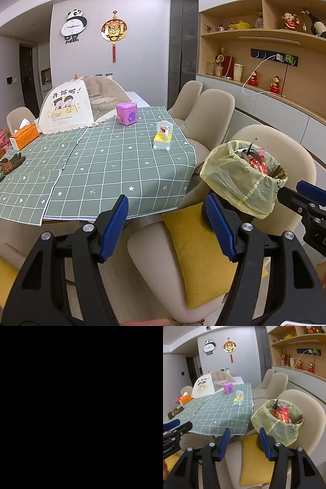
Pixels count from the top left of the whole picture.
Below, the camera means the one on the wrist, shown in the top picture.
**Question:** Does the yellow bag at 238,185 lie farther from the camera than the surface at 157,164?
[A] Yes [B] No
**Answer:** B

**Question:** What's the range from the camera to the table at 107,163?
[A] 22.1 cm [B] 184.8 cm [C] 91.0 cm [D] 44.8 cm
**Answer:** D

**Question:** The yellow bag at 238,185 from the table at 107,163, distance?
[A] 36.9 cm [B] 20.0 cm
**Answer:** A

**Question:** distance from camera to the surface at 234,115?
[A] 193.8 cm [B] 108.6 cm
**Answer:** B

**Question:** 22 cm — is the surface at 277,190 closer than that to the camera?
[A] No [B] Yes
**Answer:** A

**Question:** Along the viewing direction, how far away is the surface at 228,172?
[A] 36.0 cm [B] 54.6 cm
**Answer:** A

